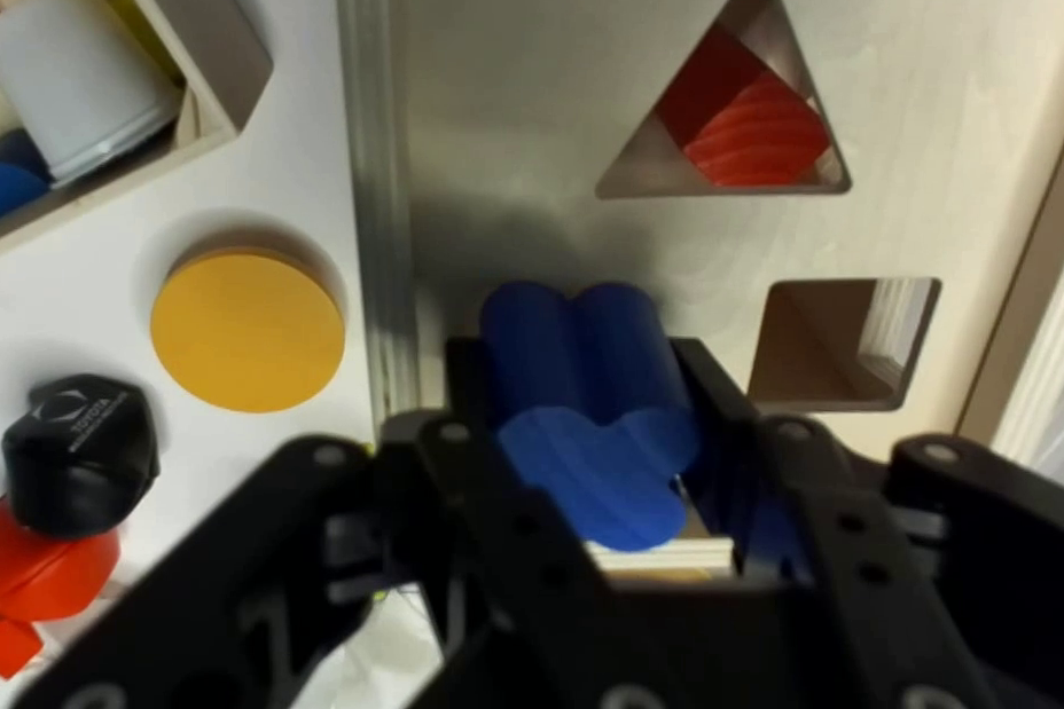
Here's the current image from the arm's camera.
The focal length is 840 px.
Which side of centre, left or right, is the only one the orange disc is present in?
Left.
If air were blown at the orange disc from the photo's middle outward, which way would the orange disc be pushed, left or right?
Left.
